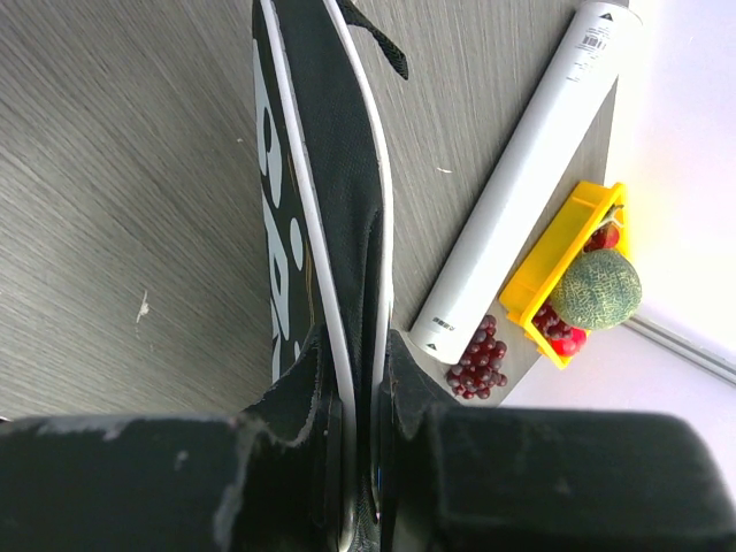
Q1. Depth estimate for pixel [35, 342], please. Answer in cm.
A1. 25.7 cm

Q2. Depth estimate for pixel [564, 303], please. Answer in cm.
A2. 62.8 cm

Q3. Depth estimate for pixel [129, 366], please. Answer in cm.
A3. 30.7 cm

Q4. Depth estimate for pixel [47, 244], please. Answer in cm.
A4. 23.8 cm

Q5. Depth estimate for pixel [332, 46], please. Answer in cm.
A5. 14.2 cm

